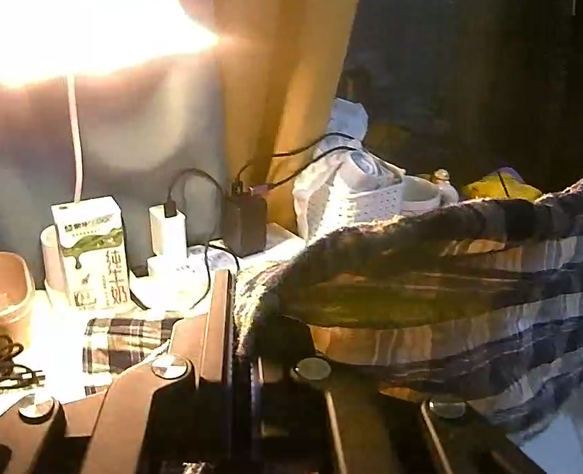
> Point (466, 122) or point (373, 309): which one is nearer the camera?
point (373, 309)
> What is the true 3D distance from point (348, 330) to point (370, 256)?
about 2.3 centimeters
> In this photo, does point (370, 256) lie less than 9.5 centimeters from the point the shot was taken from?
no
> Point (149, 89) closer than 80 centimeters to the lens?
yes
> Give the depth of point (348, 330) relative to the camera.
about 12.7 centimeters
> Range to point (11, 308)?
about 31.6 centimeters
